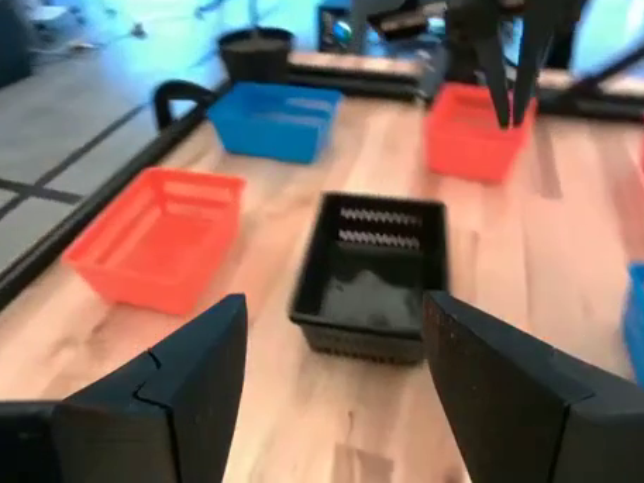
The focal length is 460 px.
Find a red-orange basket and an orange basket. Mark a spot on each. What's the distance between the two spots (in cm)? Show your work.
Red-orange basket: at (474, 149), depth ≈ 51.4 cm
Orange basket: at (148, 251), depth ≈ 45.8 cm
Difference in the image plane ≈ 36.7 cm
Depth difference = 51.4 − 45.8 = 5.6 cm
Total distance = √(difference in the image plane² + depth difference²) = √(36.7² + 5.6²) = 37.1 cm
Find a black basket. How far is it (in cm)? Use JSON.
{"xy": [376, 252], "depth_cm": 44.1}
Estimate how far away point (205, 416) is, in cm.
7.2
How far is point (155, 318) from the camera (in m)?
0.40
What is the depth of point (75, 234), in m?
0.48
